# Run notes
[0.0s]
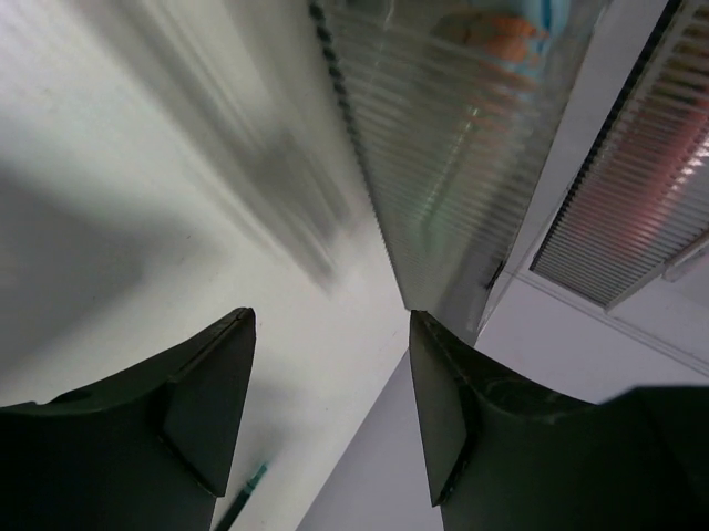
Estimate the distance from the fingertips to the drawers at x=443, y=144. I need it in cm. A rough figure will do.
Approx. 8 cm.
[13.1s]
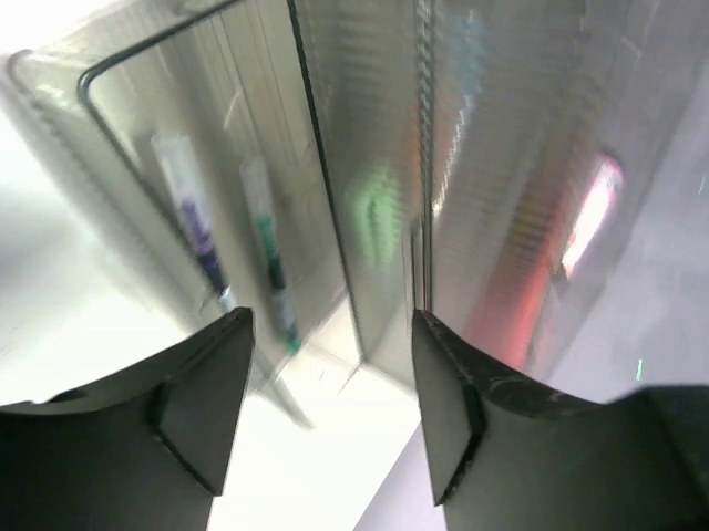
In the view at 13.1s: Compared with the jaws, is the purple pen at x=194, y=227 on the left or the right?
Left.
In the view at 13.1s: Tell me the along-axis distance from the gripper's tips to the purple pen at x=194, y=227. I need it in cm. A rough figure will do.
Approx. 7 cm.
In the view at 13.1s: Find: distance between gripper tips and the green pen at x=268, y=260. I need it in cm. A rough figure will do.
Approx. 12 cm.
